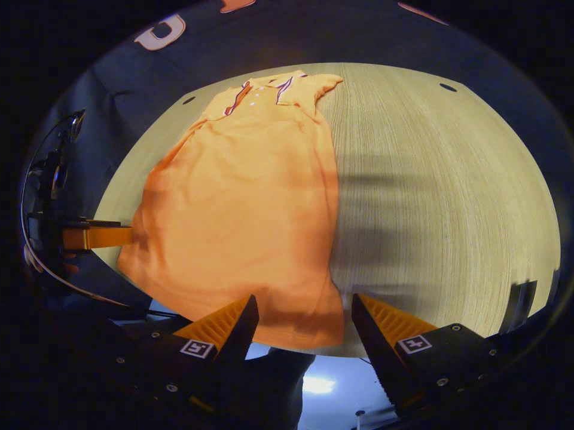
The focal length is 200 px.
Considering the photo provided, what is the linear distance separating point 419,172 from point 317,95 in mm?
226

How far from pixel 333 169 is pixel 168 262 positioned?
225 millimetres

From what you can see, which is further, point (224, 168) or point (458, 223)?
point (224, 168)

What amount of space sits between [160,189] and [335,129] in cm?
27.5

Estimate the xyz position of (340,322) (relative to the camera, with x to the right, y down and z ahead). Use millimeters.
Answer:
(43, 100, 130)

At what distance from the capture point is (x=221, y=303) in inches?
6.29

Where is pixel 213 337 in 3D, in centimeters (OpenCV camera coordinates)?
(-4.2, 7.6, 8.0)

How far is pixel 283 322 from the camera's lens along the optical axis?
0.139 metres

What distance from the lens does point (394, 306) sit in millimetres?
125

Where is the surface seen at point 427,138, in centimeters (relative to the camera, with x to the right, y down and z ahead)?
(18.6, -11.9, 18.8)

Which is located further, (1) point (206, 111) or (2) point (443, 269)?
(1) point (206, 111)

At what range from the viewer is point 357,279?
145mm

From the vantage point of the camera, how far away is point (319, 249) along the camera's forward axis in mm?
160

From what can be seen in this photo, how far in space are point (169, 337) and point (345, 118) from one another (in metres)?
0.323

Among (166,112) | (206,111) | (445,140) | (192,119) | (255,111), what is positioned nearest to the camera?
(445,140)

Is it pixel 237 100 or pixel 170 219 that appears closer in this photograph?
pixel 170 219

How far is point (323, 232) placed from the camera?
0.547 ft

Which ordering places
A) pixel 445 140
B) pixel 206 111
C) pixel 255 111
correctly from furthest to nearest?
pixel 206 111, pixel 255 111, pixel 445 140

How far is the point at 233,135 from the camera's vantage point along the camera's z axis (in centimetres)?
26.6

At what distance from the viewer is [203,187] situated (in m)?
0.231

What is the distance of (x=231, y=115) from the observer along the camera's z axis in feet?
0.997

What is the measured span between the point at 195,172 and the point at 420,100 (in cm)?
41.8

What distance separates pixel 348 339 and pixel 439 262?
112 millimetres
